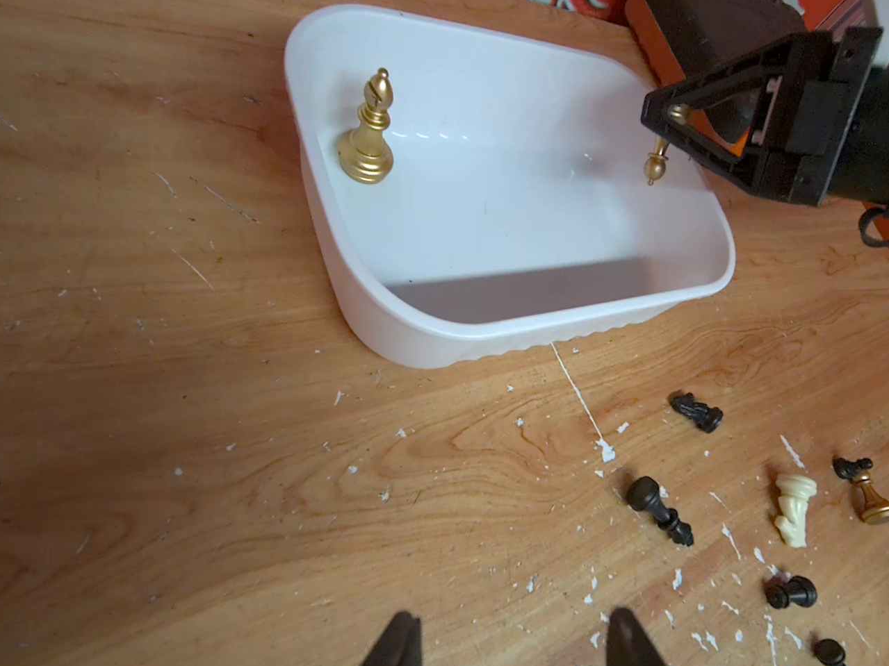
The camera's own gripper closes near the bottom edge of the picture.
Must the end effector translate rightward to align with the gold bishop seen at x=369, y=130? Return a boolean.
false

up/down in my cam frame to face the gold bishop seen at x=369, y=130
up

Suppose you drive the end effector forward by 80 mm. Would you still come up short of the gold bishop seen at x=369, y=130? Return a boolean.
true

